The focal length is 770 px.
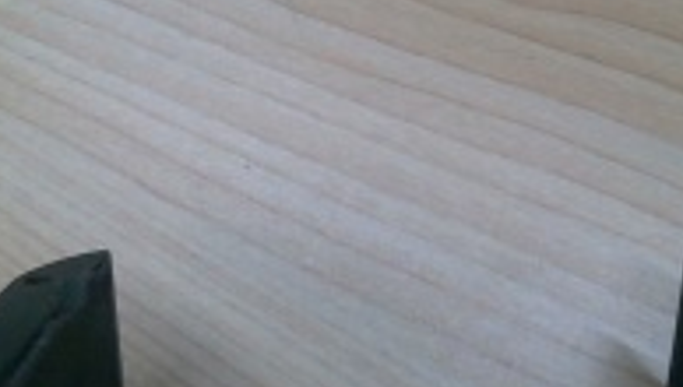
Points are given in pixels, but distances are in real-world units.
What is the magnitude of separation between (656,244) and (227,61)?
77 millimetres

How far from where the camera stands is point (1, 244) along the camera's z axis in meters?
0.116

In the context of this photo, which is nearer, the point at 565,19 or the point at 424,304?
the point at 424,304

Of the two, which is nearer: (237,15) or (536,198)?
(536,198)

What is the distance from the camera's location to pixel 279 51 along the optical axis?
0.137 meters

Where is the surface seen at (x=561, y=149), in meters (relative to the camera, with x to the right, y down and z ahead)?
(0.036, -0.007, 0.126)

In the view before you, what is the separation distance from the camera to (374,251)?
0.381 feet

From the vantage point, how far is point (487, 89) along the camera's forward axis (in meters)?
0.133

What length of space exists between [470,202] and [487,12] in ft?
0.136

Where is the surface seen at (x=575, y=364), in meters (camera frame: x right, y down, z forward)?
(0.033, 0.024, 0.107)

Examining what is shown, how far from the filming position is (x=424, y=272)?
114 millimetres

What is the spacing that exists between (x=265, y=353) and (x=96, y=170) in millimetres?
42

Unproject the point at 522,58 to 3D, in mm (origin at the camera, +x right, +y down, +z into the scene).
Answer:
(32, -24, 137)

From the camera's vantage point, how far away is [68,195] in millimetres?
121

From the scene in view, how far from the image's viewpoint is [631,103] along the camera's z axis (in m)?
0.132

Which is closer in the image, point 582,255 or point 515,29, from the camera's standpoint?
point 582,255

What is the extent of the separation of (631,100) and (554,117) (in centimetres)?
1.4

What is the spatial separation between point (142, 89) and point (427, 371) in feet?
0.224

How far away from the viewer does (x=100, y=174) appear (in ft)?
0.405

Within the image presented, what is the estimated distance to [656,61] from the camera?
137 millimetres
